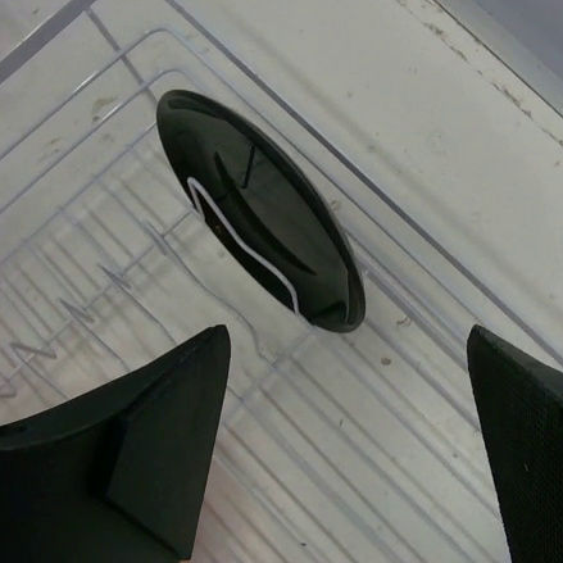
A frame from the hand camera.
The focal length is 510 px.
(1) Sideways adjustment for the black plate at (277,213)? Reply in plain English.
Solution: The side-to-side move that centers the gripper on the black plate at (277,213) is 3.2cm left.
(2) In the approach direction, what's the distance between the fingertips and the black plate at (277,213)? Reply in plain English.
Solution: To be level with the black plate at (277,213), the gripper must still advance 8.6cm.
